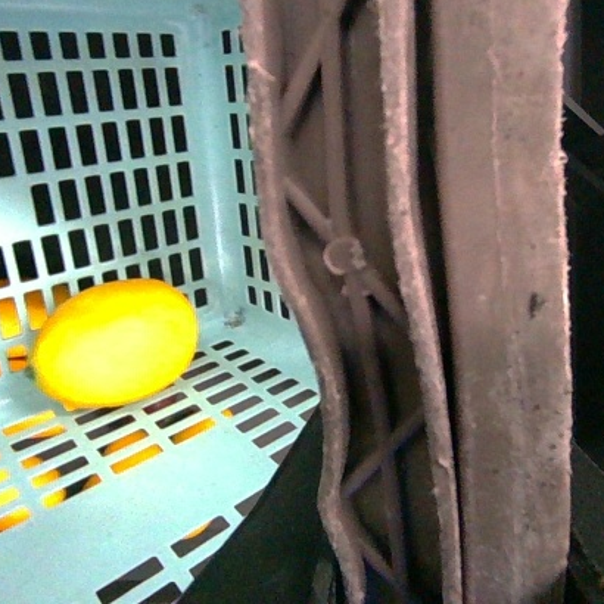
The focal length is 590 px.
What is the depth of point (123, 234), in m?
0.338
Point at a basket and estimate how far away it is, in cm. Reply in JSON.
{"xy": [72, 146], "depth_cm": 29.7}
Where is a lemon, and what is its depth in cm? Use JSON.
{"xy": [118, 342], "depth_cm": 29.7}
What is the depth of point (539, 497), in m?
0.067
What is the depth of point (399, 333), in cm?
7.6
